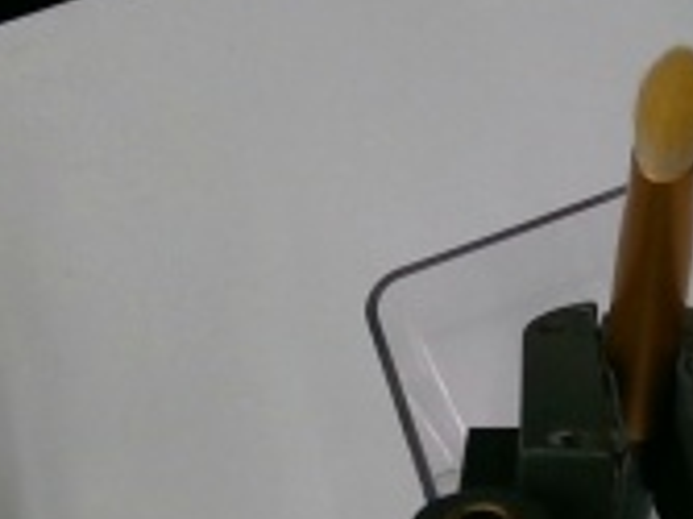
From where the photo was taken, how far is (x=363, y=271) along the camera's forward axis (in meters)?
0.286

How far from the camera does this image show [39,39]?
373mm

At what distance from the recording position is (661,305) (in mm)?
85

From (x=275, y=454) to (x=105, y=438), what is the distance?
0.053 metres

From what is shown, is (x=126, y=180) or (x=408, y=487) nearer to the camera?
(x=408, y=487)

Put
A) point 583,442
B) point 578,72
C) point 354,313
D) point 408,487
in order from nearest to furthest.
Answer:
point 583,442 < point 408,487 < point 354,313 < point 578,72

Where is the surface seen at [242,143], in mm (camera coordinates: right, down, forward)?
(-33, -39, 325)

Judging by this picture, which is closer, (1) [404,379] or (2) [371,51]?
(1) [404,379]

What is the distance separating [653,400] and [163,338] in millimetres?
223

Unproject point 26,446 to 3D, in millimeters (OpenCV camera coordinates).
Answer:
(-92, 56, 289)

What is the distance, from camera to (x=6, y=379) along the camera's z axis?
0.992 feet

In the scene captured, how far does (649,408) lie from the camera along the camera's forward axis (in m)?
0.089

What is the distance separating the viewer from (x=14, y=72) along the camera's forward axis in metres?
0.367

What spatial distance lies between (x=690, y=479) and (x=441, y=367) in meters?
0.185

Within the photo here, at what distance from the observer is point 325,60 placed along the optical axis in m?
0.334

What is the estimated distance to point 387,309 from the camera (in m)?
0.277

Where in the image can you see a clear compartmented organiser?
(387, 334)

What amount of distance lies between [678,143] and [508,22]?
0.255 m
